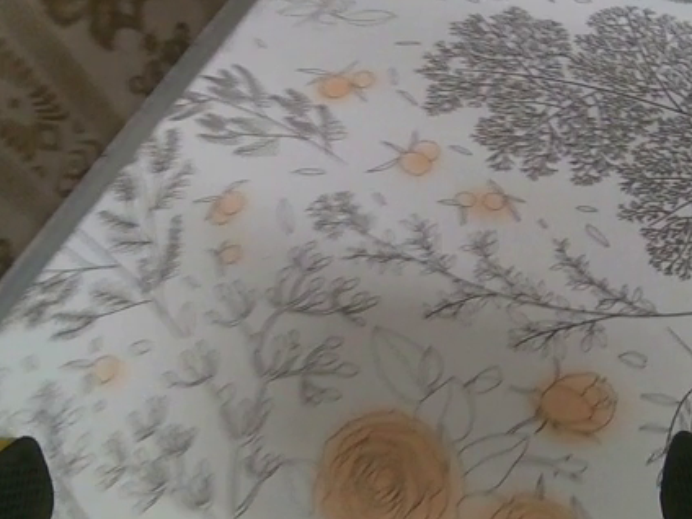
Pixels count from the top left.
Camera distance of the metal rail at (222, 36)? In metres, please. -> about 0.274 m
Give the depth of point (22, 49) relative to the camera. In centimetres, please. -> about 25.5 cm
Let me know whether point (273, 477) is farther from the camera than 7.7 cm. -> yep
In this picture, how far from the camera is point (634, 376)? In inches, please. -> about 6.9 in
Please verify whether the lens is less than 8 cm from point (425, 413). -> nope
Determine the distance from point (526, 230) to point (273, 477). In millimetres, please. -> about 106 mm
